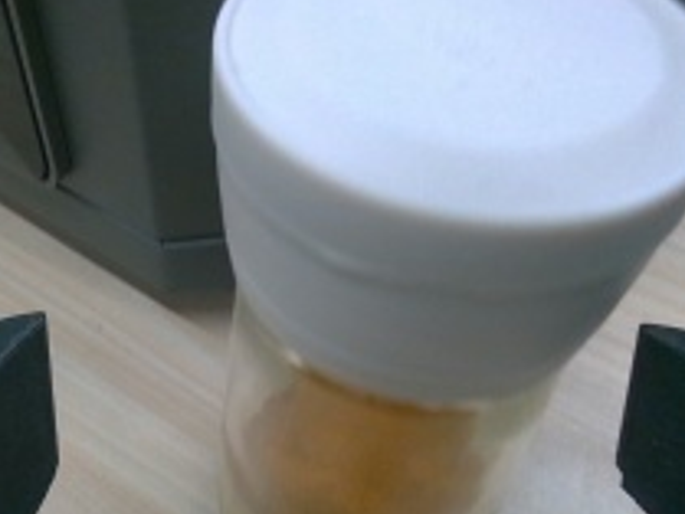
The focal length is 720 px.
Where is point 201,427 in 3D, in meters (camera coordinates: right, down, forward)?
(-0.038, 0.046, 0.188)

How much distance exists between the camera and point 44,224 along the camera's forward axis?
0.757ft

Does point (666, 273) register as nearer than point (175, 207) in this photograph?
No

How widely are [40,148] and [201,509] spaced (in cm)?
9.9

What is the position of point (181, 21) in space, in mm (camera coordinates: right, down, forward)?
(-31, -45, 136)

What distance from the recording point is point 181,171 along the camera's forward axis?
0.161m

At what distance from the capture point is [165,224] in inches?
6.70

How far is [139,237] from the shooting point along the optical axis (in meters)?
0.177

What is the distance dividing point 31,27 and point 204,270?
71 mm

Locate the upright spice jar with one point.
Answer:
(398, 342)

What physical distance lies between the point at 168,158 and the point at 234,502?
78 mm

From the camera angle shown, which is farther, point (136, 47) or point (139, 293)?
point (139, 293)

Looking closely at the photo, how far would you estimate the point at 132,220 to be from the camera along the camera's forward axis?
0.175 m

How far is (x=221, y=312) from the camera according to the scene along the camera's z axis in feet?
0.702

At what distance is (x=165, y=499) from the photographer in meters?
0.174

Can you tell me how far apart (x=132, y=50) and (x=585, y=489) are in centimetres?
15.3

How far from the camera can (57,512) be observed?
169mm
